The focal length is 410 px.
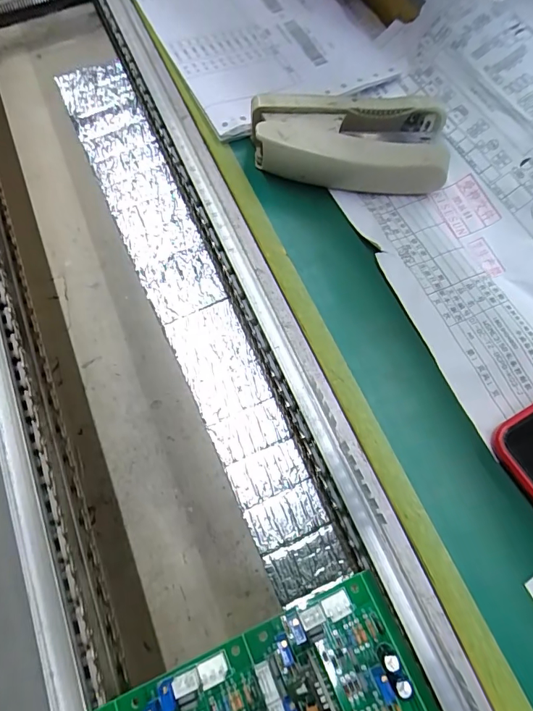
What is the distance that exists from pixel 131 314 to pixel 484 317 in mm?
270

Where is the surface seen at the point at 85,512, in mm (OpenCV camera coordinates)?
(-104, 90, 238)

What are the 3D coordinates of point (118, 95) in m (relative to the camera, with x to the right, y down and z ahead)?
(-0.159, -0.279, 0.444)

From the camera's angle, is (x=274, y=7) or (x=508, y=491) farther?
(x=274, y=7)

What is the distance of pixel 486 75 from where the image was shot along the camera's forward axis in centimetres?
25.8

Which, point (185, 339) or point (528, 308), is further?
point (185, 339)

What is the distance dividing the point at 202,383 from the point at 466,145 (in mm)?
244

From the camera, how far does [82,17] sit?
0.496 m

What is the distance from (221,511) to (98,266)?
242 millimetres

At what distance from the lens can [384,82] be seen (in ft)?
0.942

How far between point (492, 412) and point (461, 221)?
11.9 centimetres

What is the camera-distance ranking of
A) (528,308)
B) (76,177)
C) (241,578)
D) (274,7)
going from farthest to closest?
1. (76,177)
2. (274,7)
3. (241,578)
4. (528,308)

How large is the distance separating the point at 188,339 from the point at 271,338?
5.18 inches

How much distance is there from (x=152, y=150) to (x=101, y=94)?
0.108 meters

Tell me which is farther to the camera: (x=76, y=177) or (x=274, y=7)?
(x=76, y=177)

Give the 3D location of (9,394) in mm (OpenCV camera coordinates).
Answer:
(-141, 21, 227)

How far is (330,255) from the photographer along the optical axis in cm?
24.1

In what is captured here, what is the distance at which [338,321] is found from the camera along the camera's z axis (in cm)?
22.6

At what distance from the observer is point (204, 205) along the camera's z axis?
263 mm

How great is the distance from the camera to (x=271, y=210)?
25.3 cm

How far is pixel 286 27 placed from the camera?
308 mm

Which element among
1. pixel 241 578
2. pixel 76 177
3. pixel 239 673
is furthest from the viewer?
pixel 76 177

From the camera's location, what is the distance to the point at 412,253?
243mm
